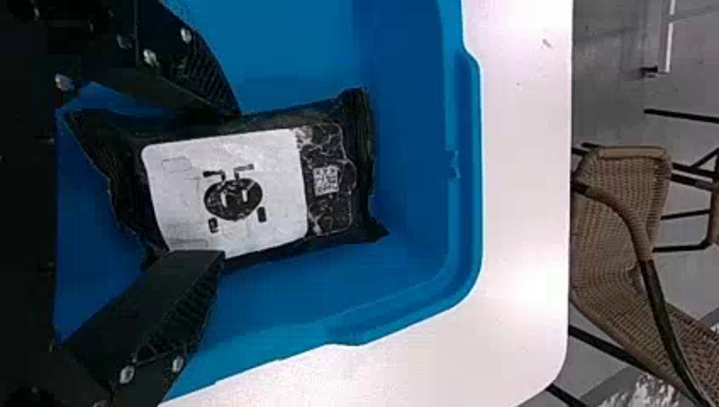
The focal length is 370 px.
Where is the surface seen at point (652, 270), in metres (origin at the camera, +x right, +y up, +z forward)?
(0.534, -0.128, 0.680)

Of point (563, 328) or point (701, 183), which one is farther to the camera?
point (701, 183)

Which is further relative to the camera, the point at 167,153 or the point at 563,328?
the point at 563,328

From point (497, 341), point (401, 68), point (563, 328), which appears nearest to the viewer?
point (401, 68)

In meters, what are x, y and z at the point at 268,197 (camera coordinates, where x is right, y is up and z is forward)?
(-0.046, 0.002, 0.175)

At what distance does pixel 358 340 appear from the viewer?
158 mm

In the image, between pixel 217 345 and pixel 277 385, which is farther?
pixel 277 385

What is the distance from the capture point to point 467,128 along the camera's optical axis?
17.2 centimetres

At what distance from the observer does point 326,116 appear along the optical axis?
191mm

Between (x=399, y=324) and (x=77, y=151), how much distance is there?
16.2cm

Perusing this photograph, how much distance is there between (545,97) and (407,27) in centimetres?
17.6

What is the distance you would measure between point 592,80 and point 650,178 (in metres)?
0.663

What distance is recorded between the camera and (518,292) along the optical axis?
1.060ft

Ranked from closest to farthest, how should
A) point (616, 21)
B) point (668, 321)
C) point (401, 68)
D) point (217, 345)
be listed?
point (217, 345)
point (401, 68)
point (668, 321)
point (616, 21)

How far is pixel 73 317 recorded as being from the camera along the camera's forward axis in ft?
0.540

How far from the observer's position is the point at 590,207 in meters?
0.964

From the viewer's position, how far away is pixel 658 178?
40.79 inches

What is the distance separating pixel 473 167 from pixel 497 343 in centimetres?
21.3

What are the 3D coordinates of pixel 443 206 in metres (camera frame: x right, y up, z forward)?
(0.039, -0.002, 0.184)

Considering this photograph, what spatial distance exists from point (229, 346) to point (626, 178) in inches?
44.39

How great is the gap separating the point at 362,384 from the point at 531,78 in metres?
0.269

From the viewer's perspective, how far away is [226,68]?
0.605ft

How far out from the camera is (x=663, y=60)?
1.607 m
